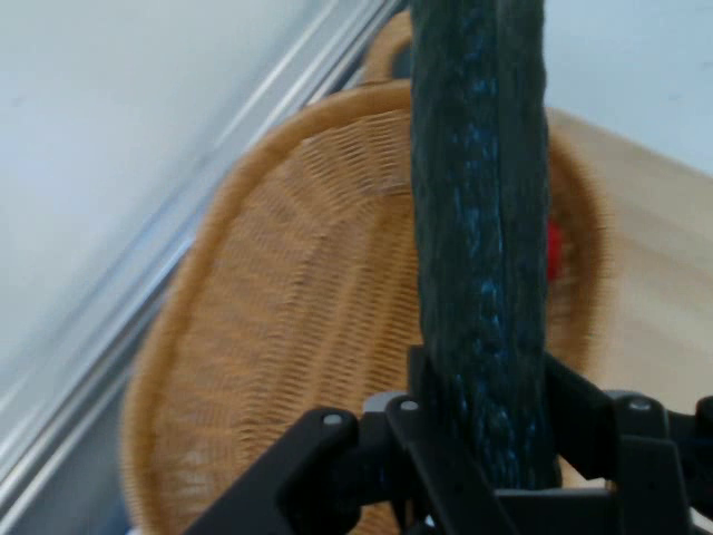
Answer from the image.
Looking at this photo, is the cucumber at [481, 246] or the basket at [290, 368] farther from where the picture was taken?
basket
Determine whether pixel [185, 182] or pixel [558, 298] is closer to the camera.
pixel [558, 298]
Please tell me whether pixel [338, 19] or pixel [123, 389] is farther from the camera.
pixel [338, 19]
